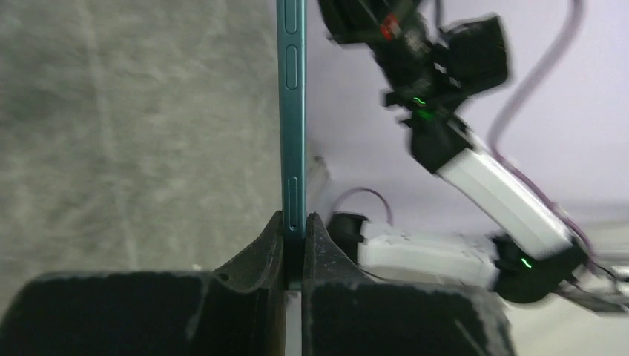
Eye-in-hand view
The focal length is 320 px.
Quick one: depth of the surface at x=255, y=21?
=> 578 mm.
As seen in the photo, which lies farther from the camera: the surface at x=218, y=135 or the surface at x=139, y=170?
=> The surface at x=218, y=135.
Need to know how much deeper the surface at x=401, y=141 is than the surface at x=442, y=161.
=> 338 mm.
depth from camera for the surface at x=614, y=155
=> 650 mm.
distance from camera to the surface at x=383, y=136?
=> 721 mm.
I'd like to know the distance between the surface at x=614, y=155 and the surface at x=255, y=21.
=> 764 mm.
